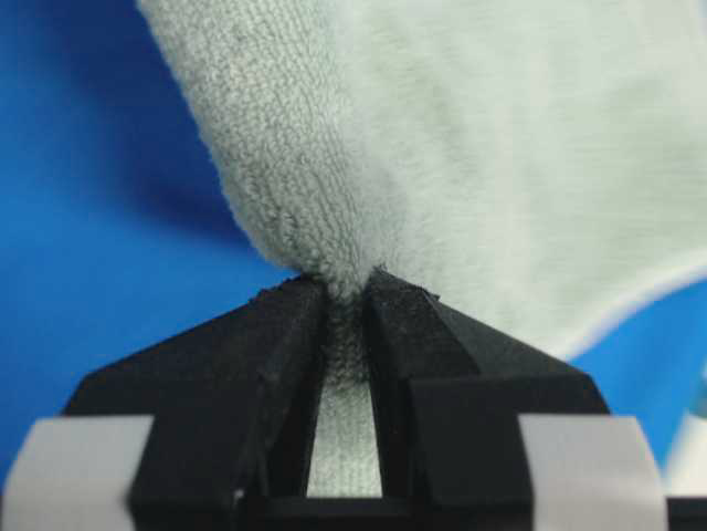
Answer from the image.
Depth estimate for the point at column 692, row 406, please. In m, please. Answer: It's about 0.359 m away.
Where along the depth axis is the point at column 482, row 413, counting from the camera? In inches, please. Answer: The point at column 482, row 413 sits about 3.4 in away.
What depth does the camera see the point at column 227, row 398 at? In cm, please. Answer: It's 8.8 cm away.
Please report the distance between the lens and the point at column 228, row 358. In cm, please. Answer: I'd estimate 10.1 cm.
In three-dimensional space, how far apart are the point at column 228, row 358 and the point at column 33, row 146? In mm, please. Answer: Roughly 238 mm in a straight line.
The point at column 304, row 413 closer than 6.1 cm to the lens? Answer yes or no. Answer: no
